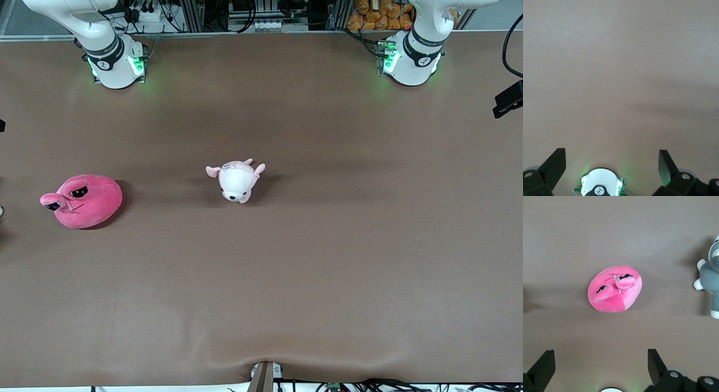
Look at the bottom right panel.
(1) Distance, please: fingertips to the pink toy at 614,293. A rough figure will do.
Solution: 0.30 meters
